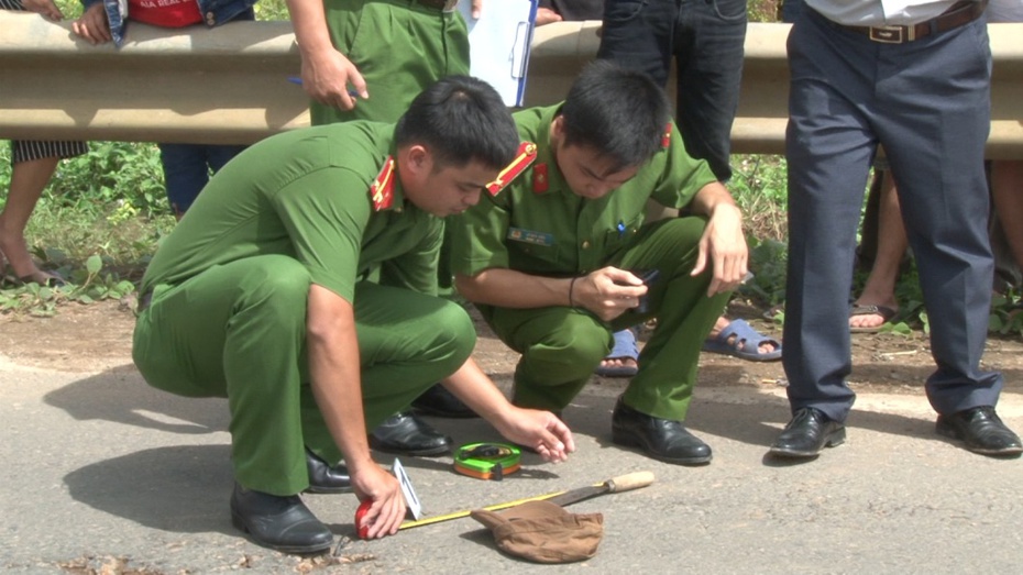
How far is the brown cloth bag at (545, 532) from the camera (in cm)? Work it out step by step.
Endpoints: (471, 517), (603, 517)
Physical span ≈ 29.3 cm
Span in the image = 603 - 471 = 132 px
Focal length ≈ 1480 px
Depth = focal length × physical span / span in the image = 1480 × 29.3 / 132 = 328.5 cm
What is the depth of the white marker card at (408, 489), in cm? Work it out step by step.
Endpoints: (396, 458), (418, 520)
Physical span ≈ 15.4 cm
Span in the image = √((418 - 396)² + (520 - 458)²) = 66 px
Depth = focal length × physical span / span in the image = 1480 × 15.4 / 66 = 345.3 cm
